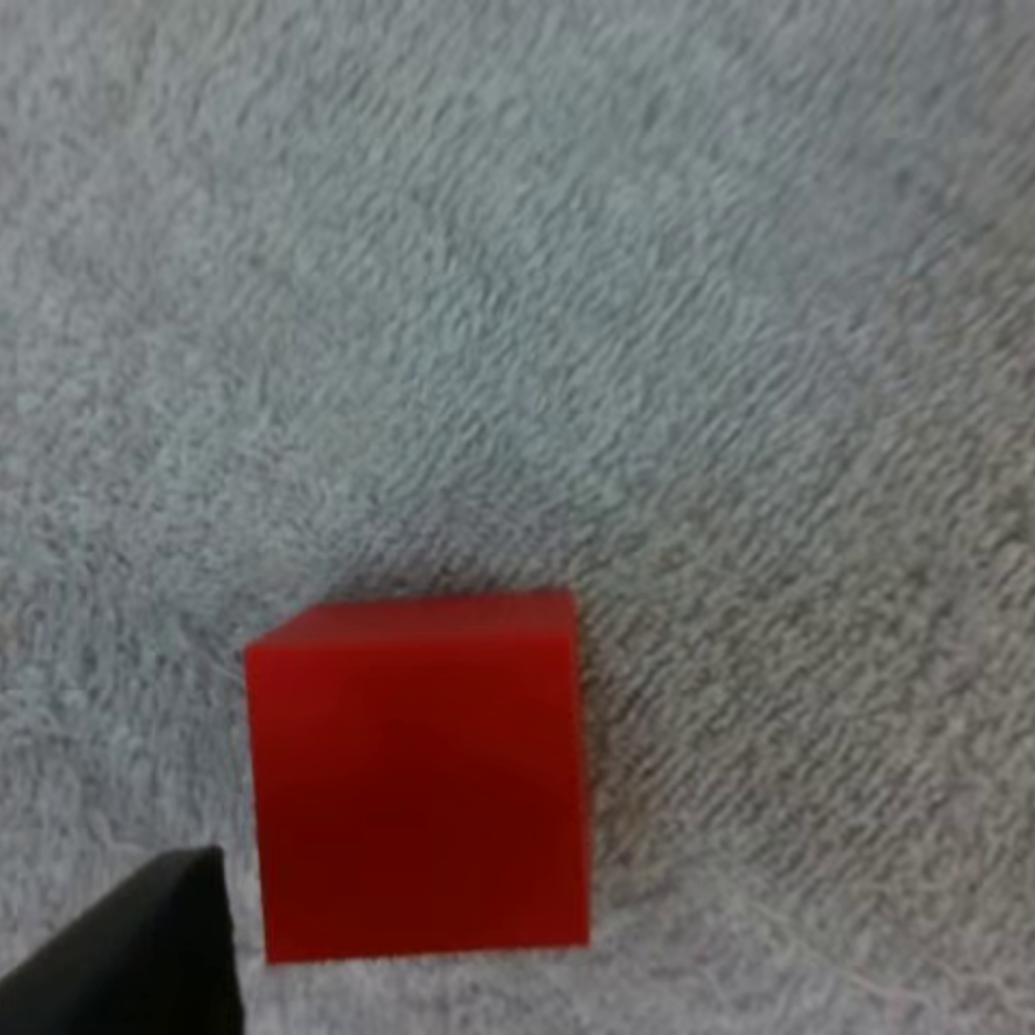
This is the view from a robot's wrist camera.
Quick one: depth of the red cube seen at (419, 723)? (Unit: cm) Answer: 15.1 cm
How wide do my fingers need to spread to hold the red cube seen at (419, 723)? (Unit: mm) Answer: 38 mm
